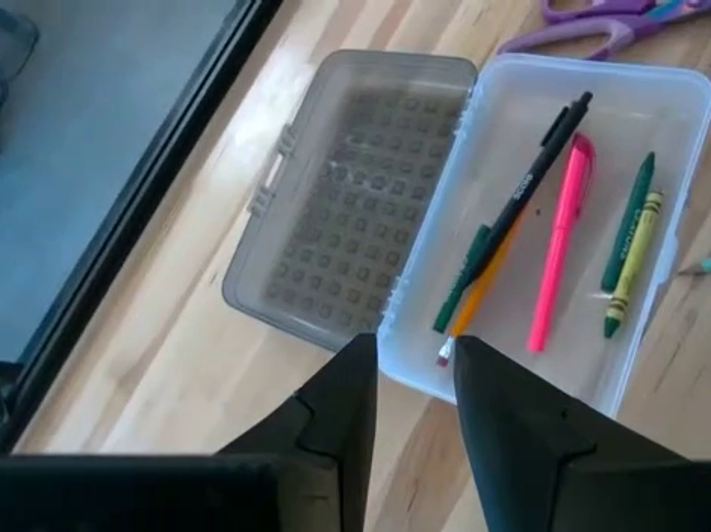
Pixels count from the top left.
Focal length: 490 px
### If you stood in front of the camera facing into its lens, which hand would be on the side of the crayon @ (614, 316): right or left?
left

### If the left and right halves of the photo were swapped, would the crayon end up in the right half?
no

